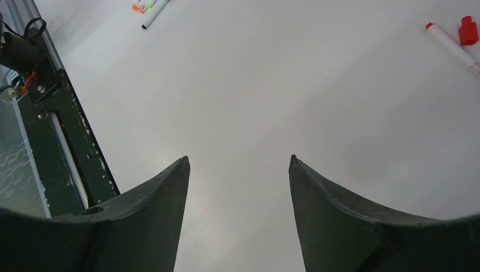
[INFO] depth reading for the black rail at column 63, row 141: 43.6 cm
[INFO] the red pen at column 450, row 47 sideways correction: 25.6 cm right
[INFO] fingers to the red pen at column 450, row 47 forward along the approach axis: 18.7 cm
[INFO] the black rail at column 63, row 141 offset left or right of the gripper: 32.1 cm left
